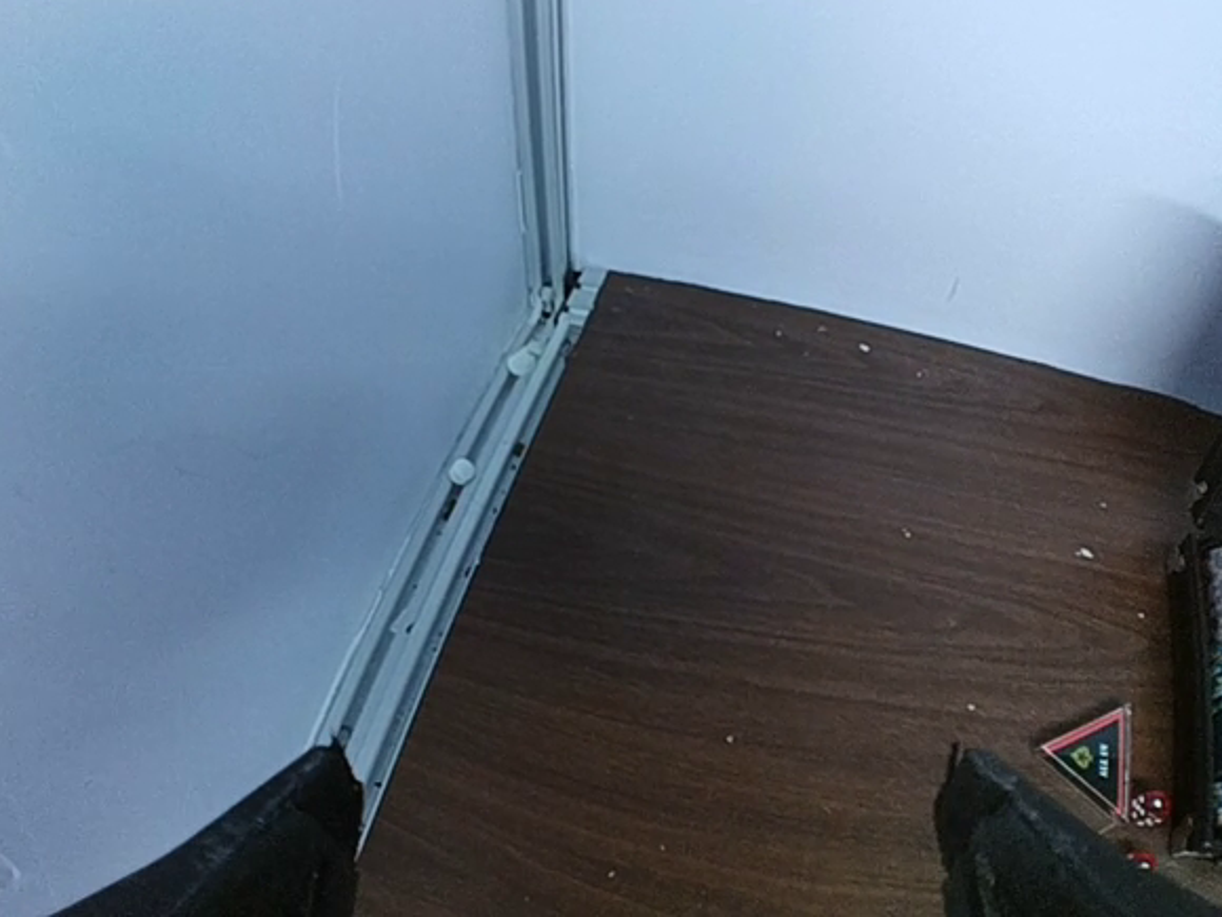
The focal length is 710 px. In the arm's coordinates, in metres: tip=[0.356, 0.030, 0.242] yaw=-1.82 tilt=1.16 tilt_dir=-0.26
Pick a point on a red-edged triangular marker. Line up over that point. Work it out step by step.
Red-edged triangular marker: pixel (1090, 753)
Going straight down, the gripper lands at: (625, 907)
Gap right in the picture ≈ 0.245 m
Gap up in the picture ≈ 0.055 m
Picture right, in the arm's axes = (cos(yaw), sin(yaw)) = (cos(-1.82), sin(-1.82)) = (-0.247, -0.969)
Picture up, in the arm's axes = (-sin(yaw), cos(yaw)) = (0.969, -0.247)
Move = gap right × picture right + gap up × picture up = 0.245 × (-0.247, -0.969) + 0.055 × (0.969, -0.247) = (-0.007, -0.251) m
New position = tip + move = (0.356, 0.030) + (-0.007, -0.251) = (0.349, -0.221) m
Length of the move = √((-0.007)² + (-0.251)²) = 0.251 m
Lined up already (within 0.02 m)? 0.251 ≥ 0.02, so no
